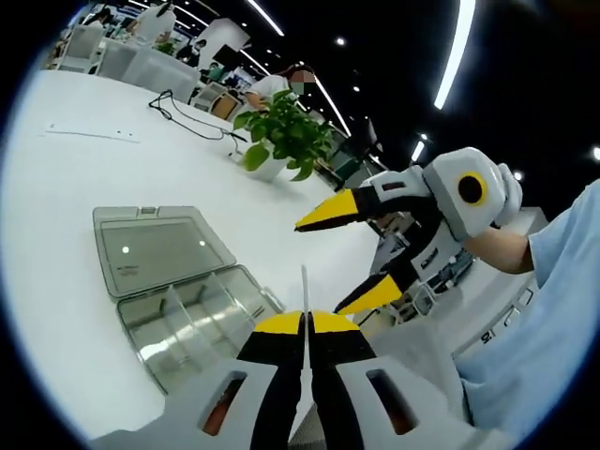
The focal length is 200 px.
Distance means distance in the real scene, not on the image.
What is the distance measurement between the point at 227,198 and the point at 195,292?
0.905ft

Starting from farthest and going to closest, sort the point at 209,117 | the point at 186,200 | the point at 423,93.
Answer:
the point at 423,93 → the point at 209,117 → the point at 186,200

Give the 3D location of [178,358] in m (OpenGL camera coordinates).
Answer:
(-0.117, -0.125, -0.122)

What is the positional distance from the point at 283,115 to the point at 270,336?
2.059 feet

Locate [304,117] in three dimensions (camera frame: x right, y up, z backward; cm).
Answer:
(-0.2, 34.3, -57.5)

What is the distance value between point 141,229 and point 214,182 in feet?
0.89

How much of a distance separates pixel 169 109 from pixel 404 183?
85.5 cm

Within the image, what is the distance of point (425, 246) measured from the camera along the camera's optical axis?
140mm

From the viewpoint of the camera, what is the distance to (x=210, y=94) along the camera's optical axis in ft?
6.80

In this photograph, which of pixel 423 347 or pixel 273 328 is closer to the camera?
pixel 273 328

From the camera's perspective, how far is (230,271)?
0.703 ft

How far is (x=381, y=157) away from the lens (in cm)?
512.1

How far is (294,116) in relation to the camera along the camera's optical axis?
0.56 metres

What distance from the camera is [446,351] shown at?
0.573 ft

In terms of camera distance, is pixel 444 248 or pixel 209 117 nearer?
pixel 444 248

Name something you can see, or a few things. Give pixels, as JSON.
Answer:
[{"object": "box", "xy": [126, 317]}, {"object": "thin clear divider", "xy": [304, 280]}]

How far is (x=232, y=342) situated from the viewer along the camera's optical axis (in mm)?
180

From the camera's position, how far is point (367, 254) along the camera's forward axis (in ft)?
2.96
